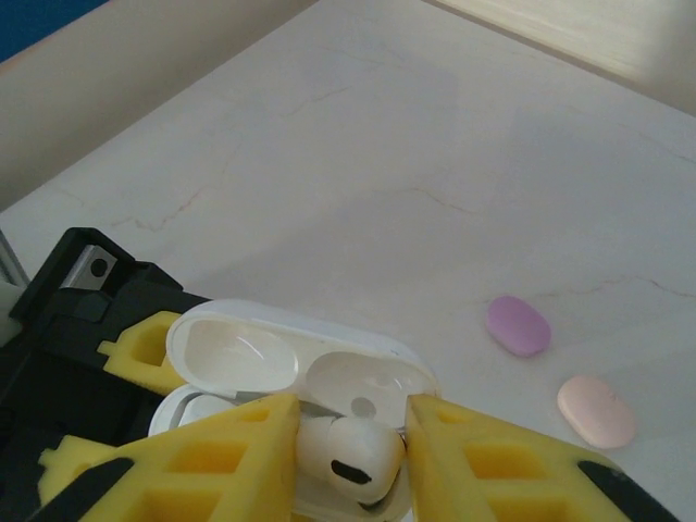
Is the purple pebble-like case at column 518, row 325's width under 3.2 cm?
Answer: nope
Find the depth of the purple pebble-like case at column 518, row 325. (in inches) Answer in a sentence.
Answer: The depth of the purple pebble-like case at column 518, row 325 is 15.2 in.
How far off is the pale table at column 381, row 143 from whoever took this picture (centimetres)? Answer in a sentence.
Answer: The camera sees the pale table at column 381, row 143 at a depth of 55.1 cm.
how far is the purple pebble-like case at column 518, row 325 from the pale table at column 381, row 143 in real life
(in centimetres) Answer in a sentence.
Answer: distance from the pale table at column 381, row 143 to the purple pebble-like case at column 518, row 325 is roughly 28.9 cm
